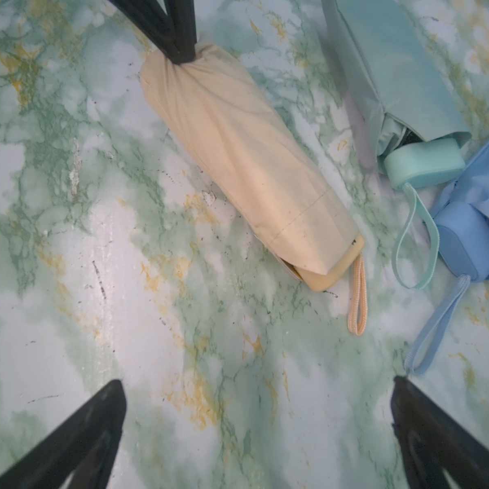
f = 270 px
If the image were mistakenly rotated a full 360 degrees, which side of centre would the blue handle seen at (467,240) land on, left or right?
right

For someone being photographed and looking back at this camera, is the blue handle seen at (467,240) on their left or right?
left

